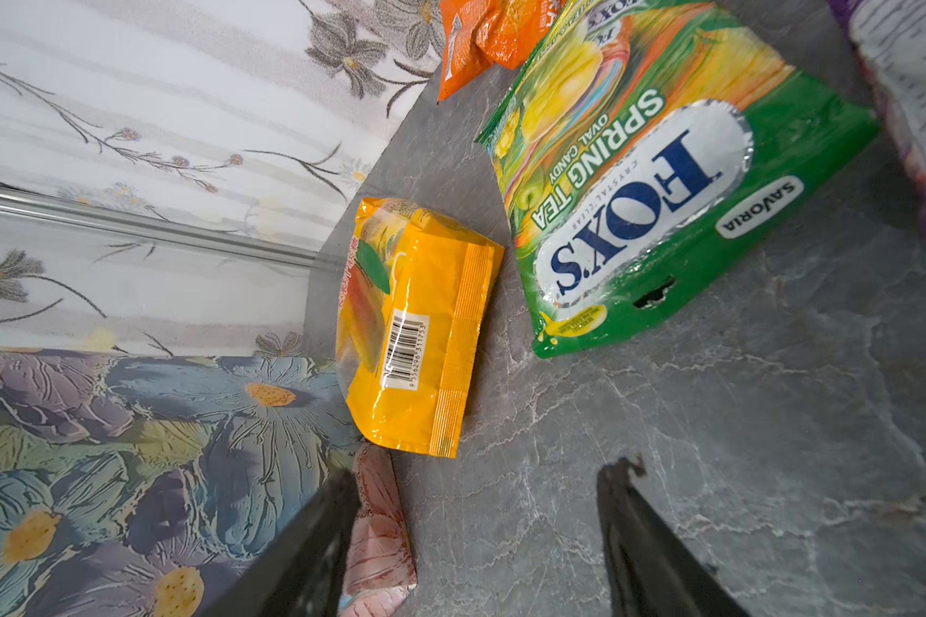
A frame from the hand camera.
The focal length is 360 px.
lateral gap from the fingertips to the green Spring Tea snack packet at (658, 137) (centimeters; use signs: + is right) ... 6.7
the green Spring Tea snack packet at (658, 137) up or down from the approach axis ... up
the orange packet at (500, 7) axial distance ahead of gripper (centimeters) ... 22.8
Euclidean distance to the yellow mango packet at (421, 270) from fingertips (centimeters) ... 13.1
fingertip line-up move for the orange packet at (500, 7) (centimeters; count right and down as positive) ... [1.9, -13.3]
